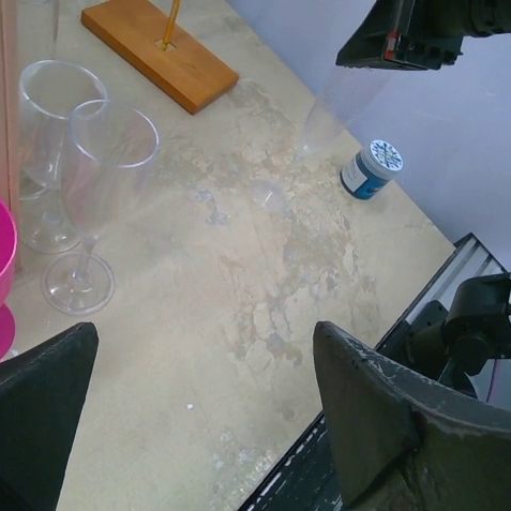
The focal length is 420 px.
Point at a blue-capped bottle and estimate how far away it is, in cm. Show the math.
Pixel: (375, 166)
Opposite edges: (346, 190), (394, 149)
Span in pixels = sqrt((394 - 346)**2 + (190 - 149)**2) = 63 px
Physical span ~ 9.1 cm
Depth = focal length * physical span / span in pixels = 420 * 9.1 / 63 = 60.7 cm
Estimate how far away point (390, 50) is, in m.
0.334
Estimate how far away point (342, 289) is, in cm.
54.8
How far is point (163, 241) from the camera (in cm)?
47.6
